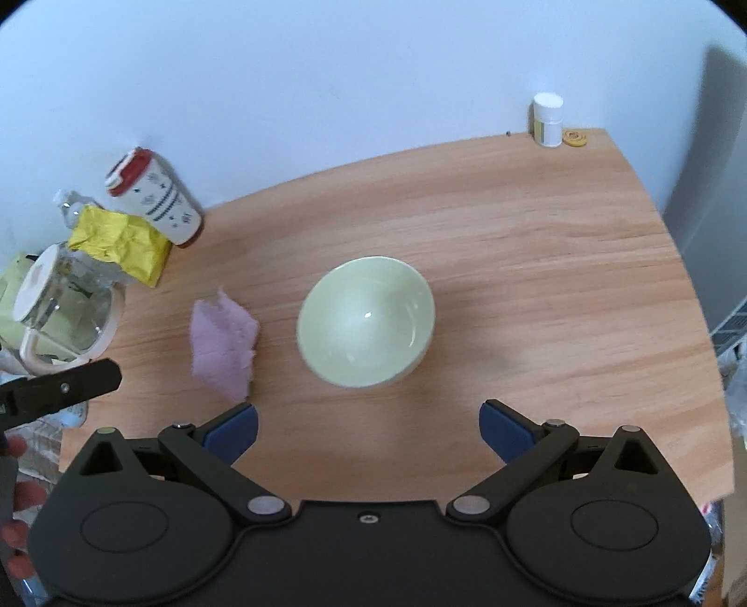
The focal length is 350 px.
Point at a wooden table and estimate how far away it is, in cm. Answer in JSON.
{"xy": [536, 262], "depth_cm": 33.3}
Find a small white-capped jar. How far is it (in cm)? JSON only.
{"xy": [549, 120], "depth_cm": 34.0}
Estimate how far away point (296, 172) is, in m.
0.480
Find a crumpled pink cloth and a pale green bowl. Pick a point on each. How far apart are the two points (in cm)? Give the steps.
Crumpled pink cloth: pixel (222, 342), depth ≈ 35.0 cm
Pale green bowl: pixel (366, 322), depth ≈ 31.5 cm
Difference across the image ≈ 15.6 cm
Depth difference = 35.0 - 31.5 = 3.5 cm
Distance = sqrt(difference across the image^2 + depth difference^2) = sqrt(15.6^2 + 3.5^2) = 16.0 cm
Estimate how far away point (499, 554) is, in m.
0.044
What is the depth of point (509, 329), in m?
0.316
